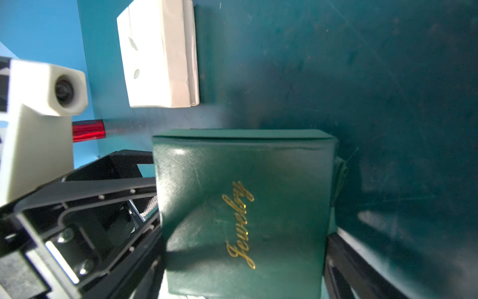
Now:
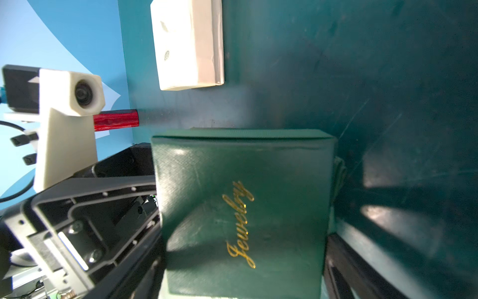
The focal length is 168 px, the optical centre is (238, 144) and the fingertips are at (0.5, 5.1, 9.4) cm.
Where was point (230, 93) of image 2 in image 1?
[205, 113]
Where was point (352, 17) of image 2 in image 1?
[316, 58]
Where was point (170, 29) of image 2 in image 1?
[140, 47]
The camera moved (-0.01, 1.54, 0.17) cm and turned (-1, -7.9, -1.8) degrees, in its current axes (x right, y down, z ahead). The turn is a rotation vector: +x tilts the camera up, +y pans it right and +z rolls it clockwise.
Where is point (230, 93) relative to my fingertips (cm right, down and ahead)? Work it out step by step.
Match in image 1: (205, 113)
Lens distortion: small, but non-square pixels can throw off triangulation
Depth by eye ≈ 16.4 cm
Right of the camera ≈ -0.8 cm
Down from the camera ≈ -4.6 cm
Offset = (right, down, depth) - fingertips = (-0.8, -4.6, 16.4) - (0.5, 5.1, 9.4) = (-1.3, -9.7, 7.0) cm
Would closing now pinch that exact spot? no
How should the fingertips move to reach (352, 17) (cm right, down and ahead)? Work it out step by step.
Match in image 1: (316, 58)
Lens distortion: small
With the camera's turn undone = (316, 58) rotated by (1, 7.9, 1.8) degrees = (350, 50)
Disparity in y = 50 - 17 = 33 px
Pixels from centre = 50 - 144 = -94 px
Depth = (focal length × move down - pixels from centre × move ahead) / disparity = (168 × 1.54 - (-94) × 0.17) / 33 = (258.72 - (-15.98)) / 33 = 274.7 / 33 = 8.3 cm
Right of the camera ≈ 5.7 cm
Down from the camera ≈ -5.9 cm
Offset = (right, down, depth) - fingertips = (5.7, -5.9, 8.3) - (0.5, 5.1, 9.4) = (5.2, -11.0, -1.1) cm
Would closing now pinch that exact spot? no
